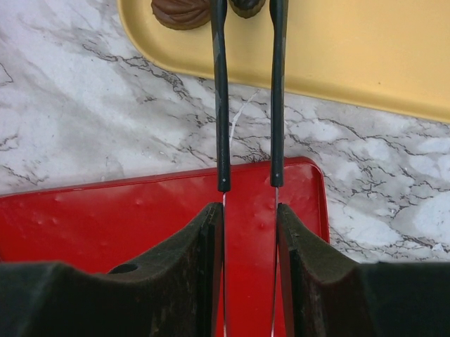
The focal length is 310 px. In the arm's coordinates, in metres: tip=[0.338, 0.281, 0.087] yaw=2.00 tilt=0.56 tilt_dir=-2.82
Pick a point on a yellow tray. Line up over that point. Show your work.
Yellow tray: at (448, 61)
Spot straight below the gripper: (247, 167)
Gap right in the image ≈ 0.131 m
Gap up in the image ≈ 0.069 m
Image right, in the arm's axes = (cos(yaw), sin(yaw)) = (cos(2.00), sin(2.00)) = (-0.416, 0.909)
Image up, in the arm's axes = (-sin(yaw), cos(yaw)) = (-0.909, -0.416)
Move = gap right × image right + gap up × image up = 0.131 × (-0.416, 0.909) + 0.069 × (-0.909, -0.416) = (-0.117, 0.090) m
New position = tip + move = (0.338, 0.281) + (-0.117, 0.090) = (0.221, 0.371) m
Length of the move = √((-0.117)² + 0.090²) = 0.148 m
Lined up before the move (within 0.02 m)? 0.148 ≥ 0.02, so no
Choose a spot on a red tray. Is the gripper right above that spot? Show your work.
Red tray: at (88, 226)
Spot straight below the gripper: (247, 167)
Gap right in the image ≈ -0.118 m
Gap up in the image ≈ -0.043 m
Image right, in the arm's axes = (cos(yaw), sin(yaw)) = (cos(2.00), sin(2.00)) = (-0.416, 0.909)
Image up, in the arm's axes = (-sin(yaw), cos(yaw)) = (-0.909, -0.416)
Move = gap right × image right + gap up × image up = -0.118 × (-0.416, 0.909) + (-0.043) × (-0.909, -0.416) = (0.088, -0.089) m
New position = tip + move = (0.338, 0.281) + (0.088, -0.089) = (0.426, 0.192) m
Length of the move = √(0.088² + (-0.089)²) = 0.125 m
Lined up (within 0.02 m)? 0.125 ≥ 0.02, so no
